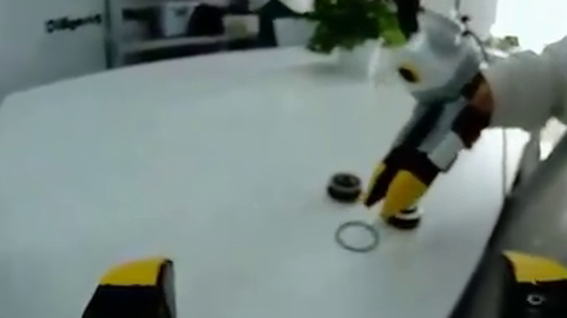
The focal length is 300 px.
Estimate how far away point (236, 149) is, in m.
0.45
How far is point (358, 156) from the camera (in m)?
0.47
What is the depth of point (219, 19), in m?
2.29
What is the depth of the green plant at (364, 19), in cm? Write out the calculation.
Physical size ≈ 27.9 cm
Opposite edges: (313, 19), (397, 19)
Apparent size = 397 − 313 = 84 px
Depth = focal length × physical size / apparent size = 300 × 27.9 / 84 = 99.6 cm
